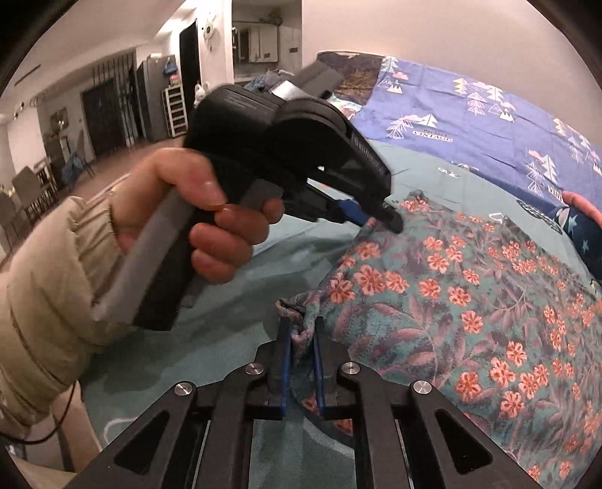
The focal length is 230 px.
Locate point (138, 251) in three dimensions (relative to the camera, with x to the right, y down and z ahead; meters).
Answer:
(-0.073, -0.006, 0.085)

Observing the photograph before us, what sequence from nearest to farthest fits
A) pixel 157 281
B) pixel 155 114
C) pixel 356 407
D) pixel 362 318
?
pixel 356 407
pixel 157 281
pixel 362 318
pixel 155 114

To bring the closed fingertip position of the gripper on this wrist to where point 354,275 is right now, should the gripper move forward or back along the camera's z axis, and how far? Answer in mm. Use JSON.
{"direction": "forward", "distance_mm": 26}

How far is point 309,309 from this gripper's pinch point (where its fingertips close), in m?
0.01

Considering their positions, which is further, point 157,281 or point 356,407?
point 157,281

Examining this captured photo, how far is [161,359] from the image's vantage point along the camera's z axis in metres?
0.12

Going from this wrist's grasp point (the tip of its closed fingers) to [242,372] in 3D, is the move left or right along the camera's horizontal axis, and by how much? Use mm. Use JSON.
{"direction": "left", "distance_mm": 23}

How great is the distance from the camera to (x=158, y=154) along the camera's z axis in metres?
0.09

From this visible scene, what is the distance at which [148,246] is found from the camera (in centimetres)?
8.8

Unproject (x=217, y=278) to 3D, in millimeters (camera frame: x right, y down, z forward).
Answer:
(-42, 7, 108)

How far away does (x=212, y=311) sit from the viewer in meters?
0.15

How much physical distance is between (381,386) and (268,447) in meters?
0.07

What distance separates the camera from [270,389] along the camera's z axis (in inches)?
2.89

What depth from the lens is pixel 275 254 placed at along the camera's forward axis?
7.80 inches

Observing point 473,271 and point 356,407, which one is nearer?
point 356,407

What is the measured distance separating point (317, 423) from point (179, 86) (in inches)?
171.18

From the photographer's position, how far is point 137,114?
2.78 m

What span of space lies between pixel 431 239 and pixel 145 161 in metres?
0.22

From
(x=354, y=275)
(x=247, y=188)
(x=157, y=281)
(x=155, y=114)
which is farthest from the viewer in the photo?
(x=155, y=114)

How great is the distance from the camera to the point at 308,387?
4.28 inches

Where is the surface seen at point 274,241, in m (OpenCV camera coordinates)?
(-0.026, -0.021, 0.211)

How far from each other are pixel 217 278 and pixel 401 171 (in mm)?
375

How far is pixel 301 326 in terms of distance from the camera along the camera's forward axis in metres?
0.13

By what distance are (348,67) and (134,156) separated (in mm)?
3370

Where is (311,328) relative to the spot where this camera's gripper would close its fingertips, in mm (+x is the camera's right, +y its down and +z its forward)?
(4, 0, 1)

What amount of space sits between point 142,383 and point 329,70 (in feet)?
0.80

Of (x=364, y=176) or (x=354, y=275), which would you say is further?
(x=354, y=275)
